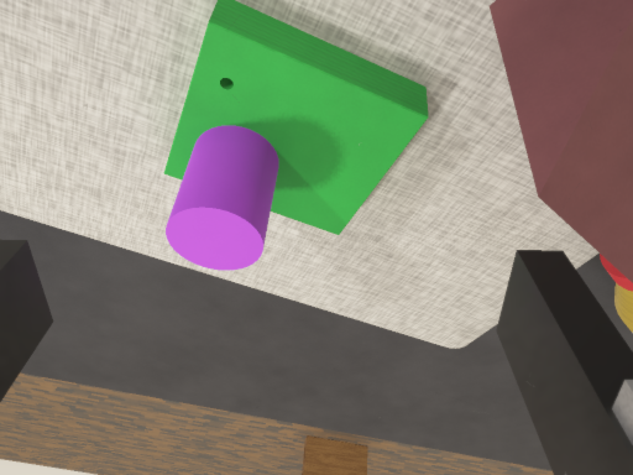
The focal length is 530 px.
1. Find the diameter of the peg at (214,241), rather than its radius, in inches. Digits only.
1.4
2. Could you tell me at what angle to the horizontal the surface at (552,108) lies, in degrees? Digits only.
90
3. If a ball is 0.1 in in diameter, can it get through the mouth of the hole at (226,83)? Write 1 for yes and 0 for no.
1
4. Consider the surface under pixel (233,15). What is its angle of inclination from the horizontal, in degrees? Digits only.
90
